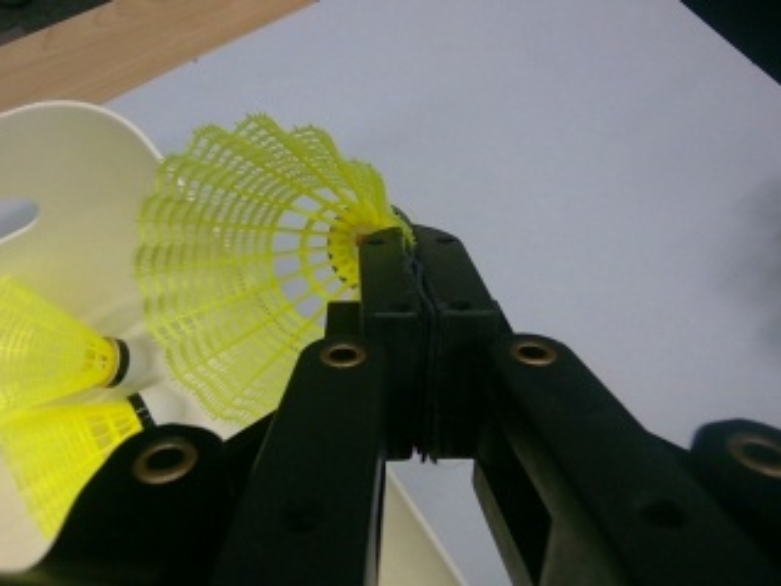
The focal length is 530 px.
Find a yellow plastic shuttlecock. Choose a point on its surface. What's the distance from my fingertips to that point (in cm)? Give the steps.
Where the fingertips would meet: pixel (392, 270), depth: about 10.8 cm
Yellow plastic shuttlecock: pixel (32, 357), depth: about 25.1 cm
Ahead = object depth - fingertip depth = 25.1 - 10.8 = 14.3 cm
Right of the fingertips: about -16.5 cm
Down from the fingertips: about 3.5 cm
Total distance = sqrt(ahead^2 + right^2 + down^2) = sqrt(14.3^2 + (-16.5)^2 + 3.5^2) = 22.1 cm
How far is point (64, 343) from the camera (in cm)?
25.3
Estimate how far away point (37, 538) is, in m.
0.264
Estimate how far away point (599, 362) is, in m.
0.345
